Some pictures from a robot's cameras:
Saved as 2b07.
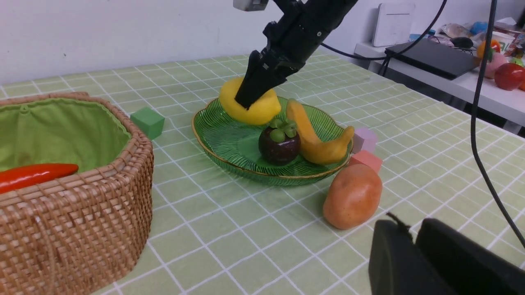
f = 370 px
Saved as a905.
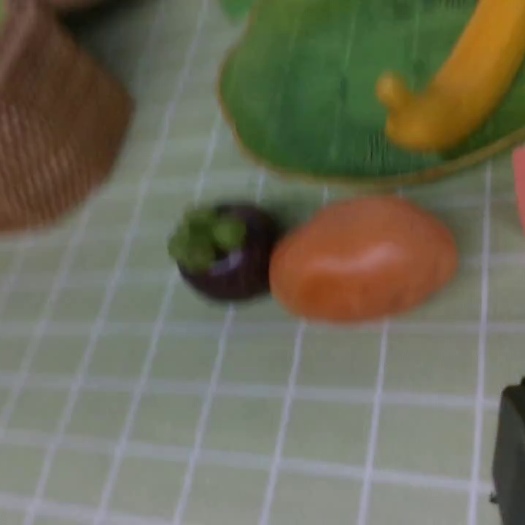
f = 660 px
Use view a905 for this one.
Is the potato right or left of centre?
right
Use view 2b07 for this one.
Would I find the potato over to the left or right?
right
